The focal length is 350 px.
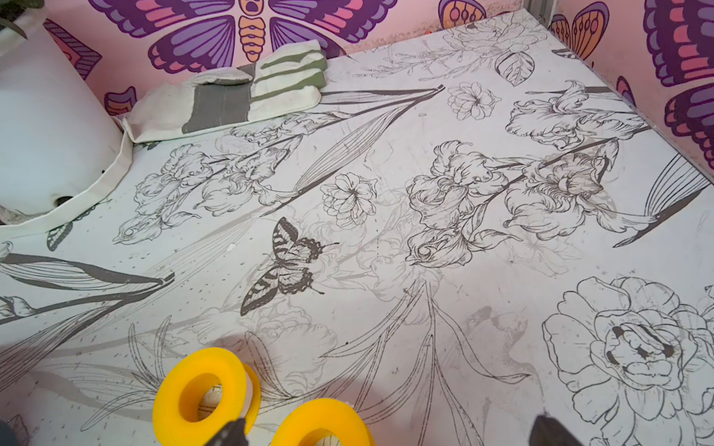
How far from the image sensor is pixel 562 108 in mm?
352

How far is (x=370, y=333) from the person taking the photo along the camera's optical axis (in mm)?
251

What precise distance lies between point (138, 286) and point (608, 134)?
44.8 centimetres

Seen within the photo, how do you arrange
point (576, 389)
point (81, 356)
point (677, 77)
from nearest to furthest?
point (576, 389) → point (81, 356) → point (677, 77)

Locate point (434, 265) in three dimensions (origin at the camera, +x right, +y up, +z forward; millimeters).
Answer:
(63, -31, 274)

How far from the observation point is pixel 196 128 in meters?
0.437

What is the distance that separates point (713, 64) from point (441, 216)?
284 mm

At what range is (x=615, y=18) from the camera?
39.5 centimetres

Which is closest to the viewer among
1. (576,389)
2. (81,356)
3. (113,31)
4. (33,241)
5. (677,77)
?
(576,389)

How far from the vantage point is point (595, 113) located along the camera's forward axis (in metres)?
0.339

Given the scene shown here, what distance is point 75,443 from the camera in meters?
0.250

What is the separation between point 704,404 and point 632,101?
340mm

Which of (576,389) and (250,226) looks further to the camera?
(250,226)

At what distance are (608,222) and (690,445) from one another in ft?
0.488

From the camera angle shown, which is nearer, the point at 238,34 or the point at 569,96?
the point at 569,96

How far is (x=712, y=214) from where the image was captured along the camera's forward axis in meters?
0.251

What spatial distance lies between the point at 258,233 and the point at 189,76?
0.308 m

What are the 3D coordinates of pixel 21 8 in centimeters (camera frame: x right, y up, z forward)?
(-27.9, 16.7, 33.1)

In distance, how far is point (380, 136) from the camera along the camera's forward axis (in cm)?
37.9

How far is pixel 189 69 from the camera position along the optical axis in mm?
515

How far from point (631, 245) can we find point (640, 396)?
0.107m

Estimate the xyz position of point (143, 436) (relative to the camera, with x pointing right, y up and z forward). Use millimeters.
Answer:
(-141, -134, 242)

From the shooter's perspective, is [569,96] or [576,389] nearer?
[576,389]
